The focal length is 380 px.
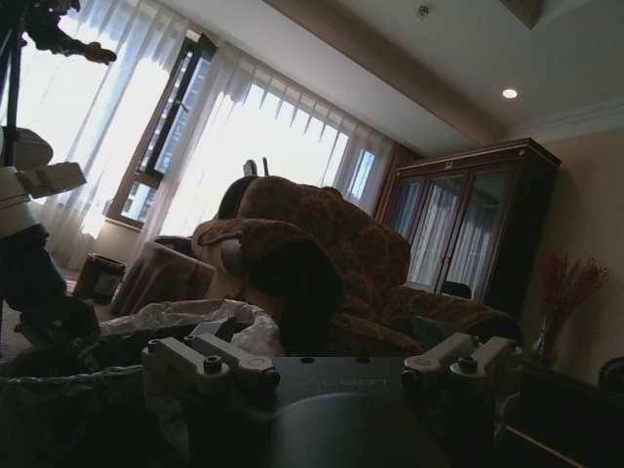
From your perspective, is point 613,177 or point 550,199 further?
point 550,199

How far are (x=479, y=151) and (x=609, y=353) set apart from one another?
5.605 feet

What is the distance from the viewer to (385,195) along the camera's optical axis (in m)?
4.167

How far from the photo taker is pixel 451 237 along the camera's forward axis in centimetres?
311.0

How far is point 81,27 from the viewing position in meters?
2.980

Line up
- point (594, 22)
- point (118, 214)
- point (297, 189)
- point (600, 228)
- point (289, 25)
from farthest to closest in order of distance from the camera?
point (118, 214)
point (289, 25)
point (600, 228)
point (594, 22)
point (297, 189)

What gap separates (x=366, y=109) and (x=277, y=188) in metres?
2.363

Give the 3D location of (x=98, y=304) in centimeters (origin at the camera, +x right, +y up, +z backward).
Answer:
(-118.7, -38.7, -216.2)

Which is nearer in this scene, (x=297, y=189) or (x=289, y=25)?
(x=297, y=189)

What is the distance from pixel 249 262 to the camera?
1.036 meters

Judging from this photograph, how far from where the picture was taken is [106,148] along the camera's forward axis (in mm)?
3090

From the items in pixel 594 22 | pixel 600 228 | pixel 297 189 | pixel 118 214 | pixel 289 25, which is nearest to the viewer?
pixel 297 189

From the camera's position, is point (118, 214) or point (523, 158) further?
point (118, 214)

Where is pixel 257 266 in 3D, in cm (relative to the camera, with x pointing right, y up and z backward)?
(-13.3, -8.0, -103.5)

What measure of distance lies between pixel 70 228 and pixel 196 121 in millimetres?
1364

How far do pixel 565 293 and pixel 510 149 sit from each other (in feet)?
3.696

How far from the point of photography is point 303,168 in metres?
3.866

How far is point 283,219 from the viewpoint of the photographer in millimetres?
1679

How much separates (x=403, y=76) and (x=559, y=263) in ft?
6.078

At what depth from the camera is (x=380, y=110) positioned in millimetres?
3609

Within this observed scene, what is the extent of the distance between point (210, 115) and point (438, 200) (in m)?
2.206

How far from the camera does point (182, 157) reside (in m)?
3.343

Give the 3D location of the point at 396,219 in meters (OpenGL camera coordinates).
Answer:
(0.923, 0.177, -3.953)
